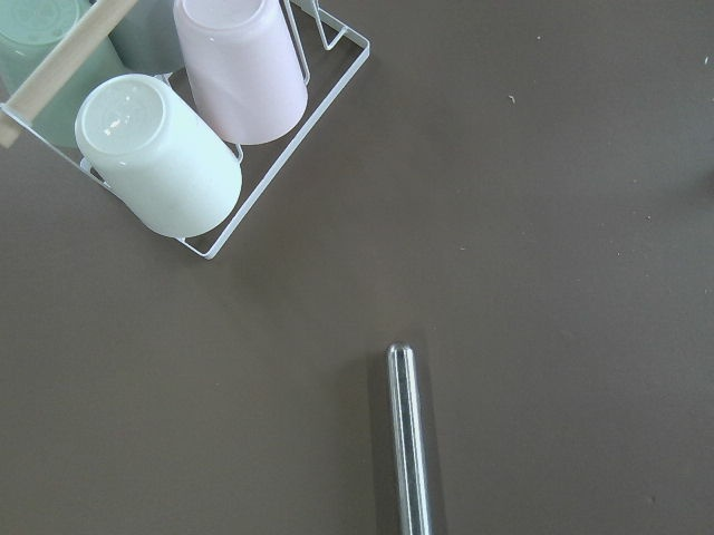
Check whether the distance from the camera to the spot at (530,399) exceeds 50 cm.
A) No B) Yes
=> A)
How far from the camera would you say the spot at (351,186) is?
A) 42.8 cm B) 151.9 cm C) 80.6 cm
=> A)
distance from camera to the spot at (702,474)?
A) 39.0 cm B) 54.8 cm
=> A)
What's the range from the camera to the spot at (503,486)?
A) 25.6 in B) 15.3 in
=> B)
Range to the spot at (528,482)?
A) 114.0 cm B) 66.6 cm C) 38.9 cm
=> C)
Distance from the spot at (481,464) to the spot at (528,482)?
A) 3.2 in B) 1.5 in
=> B)
